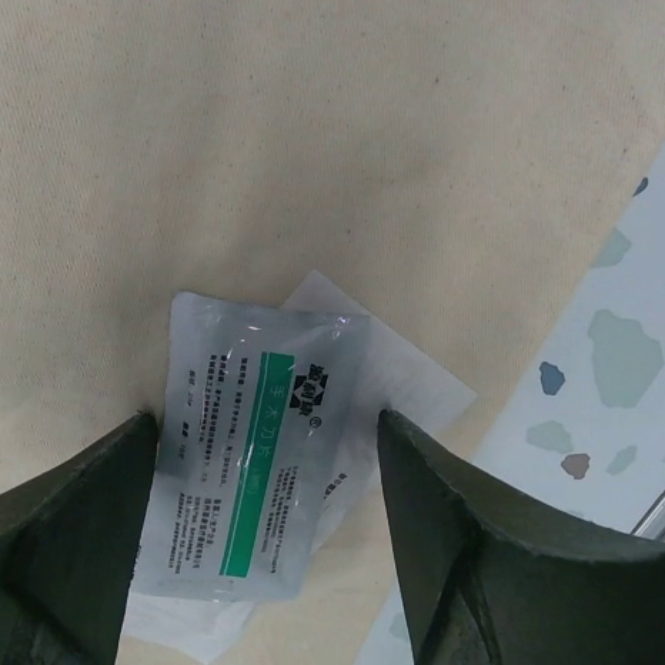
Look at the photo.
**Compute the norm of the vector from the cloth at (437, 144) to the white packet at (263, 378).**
About 6.7 cm

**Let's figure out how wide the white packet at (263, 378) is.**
About 4.5 cm

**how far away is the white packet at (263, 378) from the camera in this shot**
About 13.5 cm

